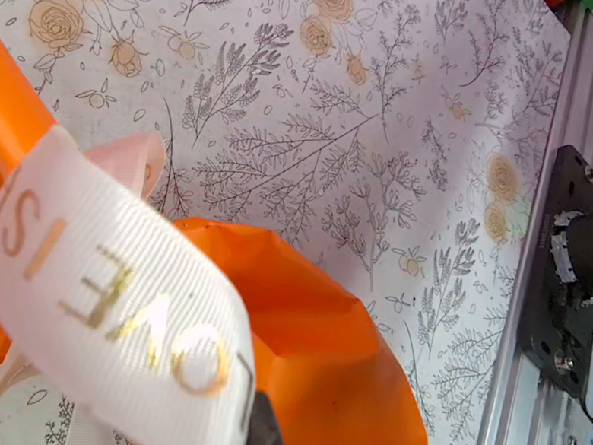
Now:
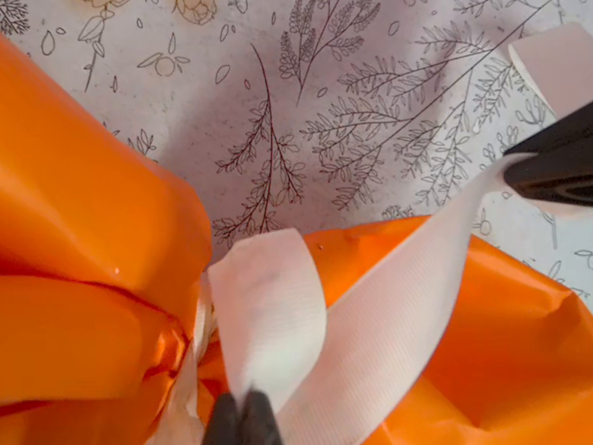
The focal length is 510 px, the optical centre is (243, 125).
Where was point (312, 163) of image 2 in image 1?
[198, 193]
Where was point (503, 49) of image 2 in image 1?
[343, 141]
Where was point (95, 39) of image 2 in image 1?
[47, 69]
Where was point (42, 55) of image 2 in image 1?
hidden
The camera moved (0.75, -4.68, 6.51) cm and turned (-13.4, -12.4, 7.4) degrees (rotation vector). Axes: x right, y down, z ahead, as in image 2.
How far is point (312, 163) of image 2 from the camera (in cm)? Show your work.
In image 1: (198, 193)
Lens distortion: small
With the camera's turn undone = (198, 193) rotated by (13.4, 12.4, -7.4) degrees = (310, 71)
Shift in y = 71 - 163 = -92 px
Pixels from centre = 71 - 125 = -54 px
Depth = (focal length * move down - pixels from centre * move ahead) / shift = (510 * (-4.68) - (-54) * 6.51) / (-92) = (-2386.8 - (-351.54)) / (-92) = -2035.26 / (-92) = 22.1 cm
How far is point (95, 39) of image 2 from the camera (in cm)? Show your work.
In image 1: (47, 69)
Lens distortion: small
With the camera's turn undone = (47, 69) rotated by (13.4, 12.4, -7.4) degrees = (147, -31)
Shift in y = -31 - 39 = -70 px
Pixels from centre = -31 - 125 = -156 px
Depth = (focal length * move down - pixels from centre * move ahead) / shift = (510 * (-4.68) - (-156) * 6.51) / (-70) = (-2386.8 - (-1015.56)) / (-70) = -1371.24 / (-70) = 19.6 cm
